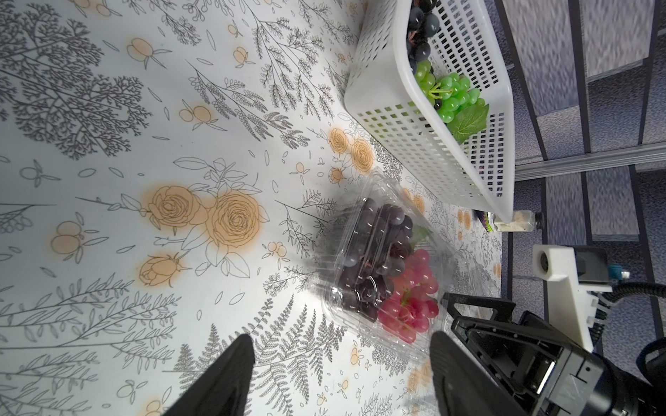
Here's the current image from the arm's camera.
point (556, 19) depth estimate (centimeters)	41.8
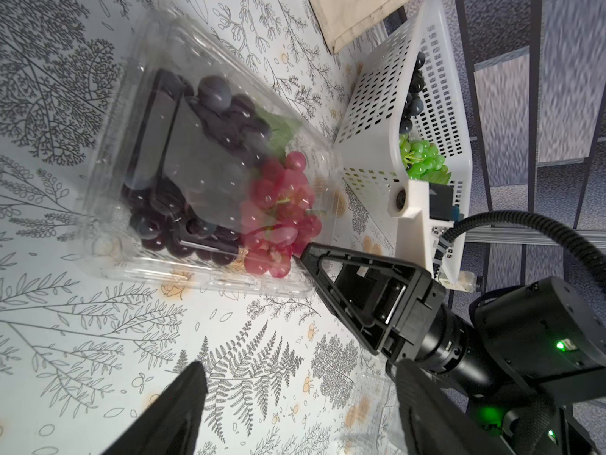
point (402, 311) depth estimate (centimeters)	16.6
